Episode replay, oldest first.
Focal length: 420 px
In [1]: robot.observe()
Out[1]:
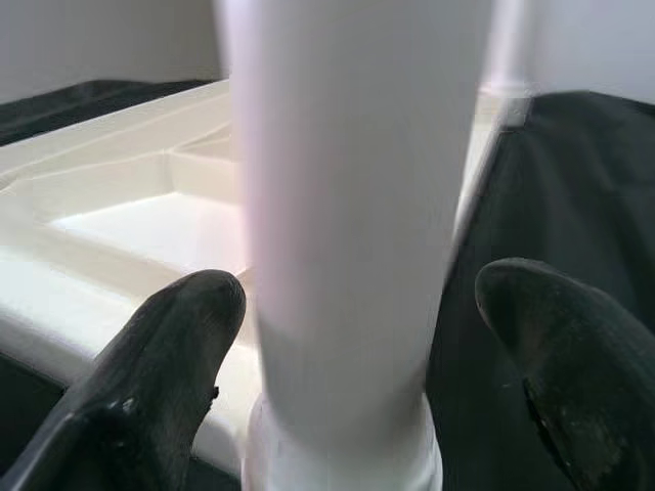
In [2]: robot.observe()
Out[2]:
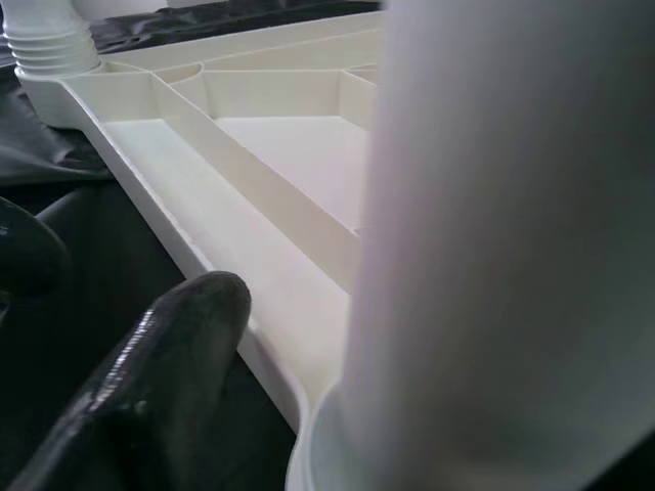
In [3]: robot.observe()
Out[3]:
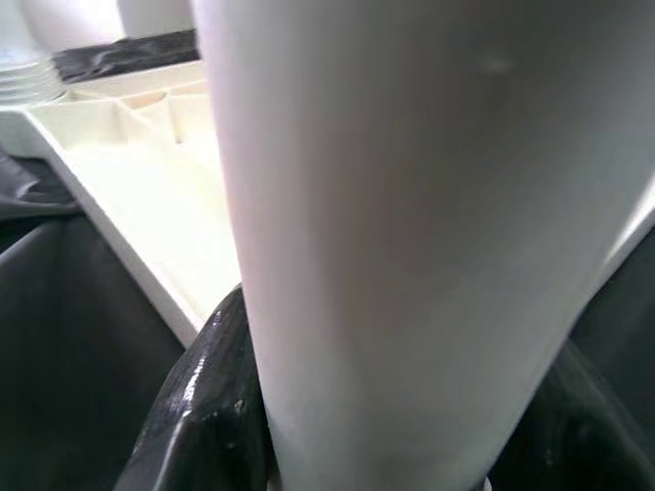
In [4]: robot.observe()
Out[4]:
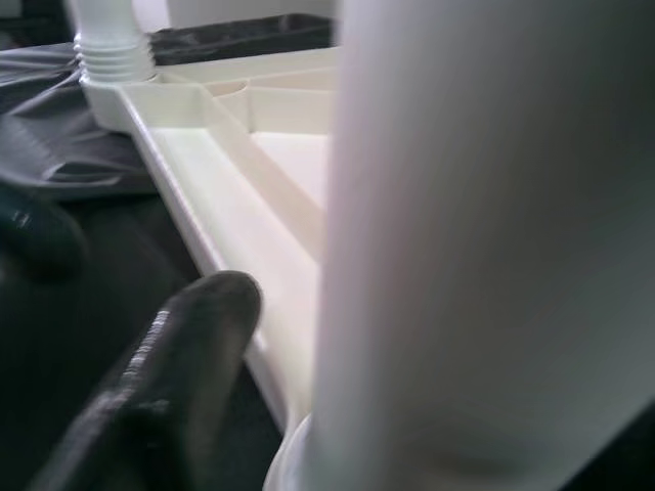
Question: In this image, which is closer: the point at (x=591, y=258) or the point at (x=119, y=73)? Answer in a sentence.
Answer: That would be the point at (x=591, y=258).

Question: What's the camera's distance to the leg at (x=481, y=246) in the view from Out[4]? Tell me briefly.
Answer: Approximately 6 cm.

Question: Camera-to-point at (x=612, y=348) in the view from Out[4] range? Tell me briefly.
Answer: 7 cm.

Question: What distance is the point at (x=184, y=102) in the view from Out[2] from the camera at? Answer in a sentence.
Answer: It's roughly 22 cm from the lens.

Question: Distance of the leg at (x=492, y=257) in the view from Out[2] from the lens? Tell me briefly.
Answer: About 8 cm from the camera.

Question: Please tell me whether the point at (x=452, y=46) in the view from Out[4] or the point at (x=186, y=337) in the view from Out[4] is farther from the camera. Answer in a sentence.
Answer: That's the point at (x=186, y=337) in the view from Out[4].

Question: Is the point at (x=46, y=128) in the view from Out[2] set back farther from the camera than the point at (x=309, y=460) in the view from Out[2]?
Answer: Yes

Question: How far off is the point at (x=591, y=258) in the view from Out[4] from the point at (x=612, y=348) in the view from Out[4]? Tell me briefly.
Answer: Straight line: 2 cm.

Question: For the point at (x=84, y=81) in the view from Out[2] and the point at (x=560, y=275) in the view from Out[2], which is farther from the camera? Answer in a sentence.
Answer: The point at (x=84, y=81) in the view from Out[2] is the farther one.

